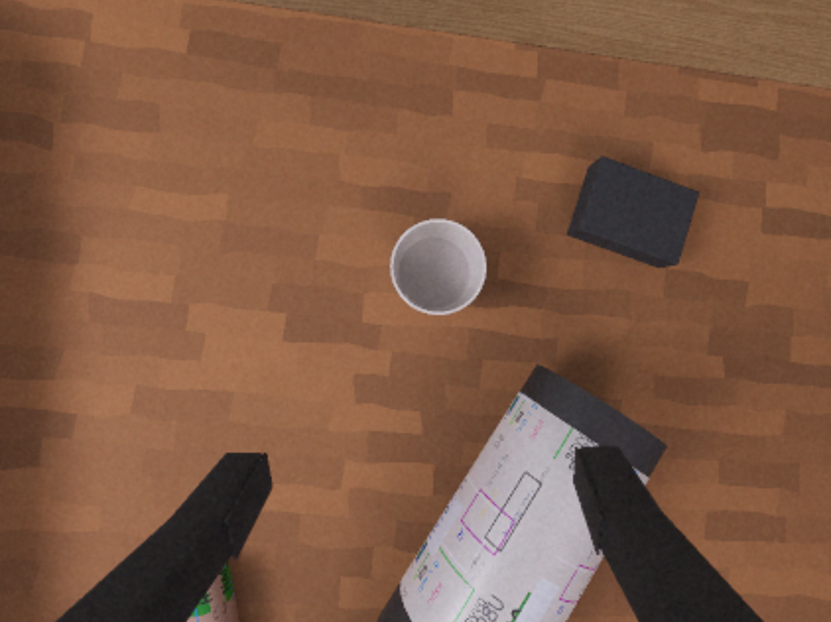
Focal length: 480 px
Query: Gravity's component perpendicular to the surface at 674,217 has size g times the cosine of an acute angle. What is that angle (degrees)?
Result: 0
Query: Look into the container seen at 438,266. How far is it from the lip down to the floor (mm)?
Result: 31
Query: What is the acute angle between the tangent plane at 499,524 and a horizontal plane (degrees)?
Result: 39
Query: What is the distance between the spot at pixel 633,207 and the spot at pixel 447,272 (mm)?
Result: 98
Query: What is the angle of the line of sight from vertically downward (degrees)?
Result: 1
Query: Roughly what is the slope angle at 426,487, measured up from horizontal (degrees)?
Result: 0
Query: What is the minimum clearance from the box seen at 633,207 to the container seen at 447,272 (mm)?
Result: 52
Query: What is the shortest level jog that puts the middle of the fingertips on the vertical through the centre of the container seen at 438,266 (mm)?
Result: 56
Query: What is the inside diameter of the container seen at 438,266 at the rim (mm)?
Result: 40
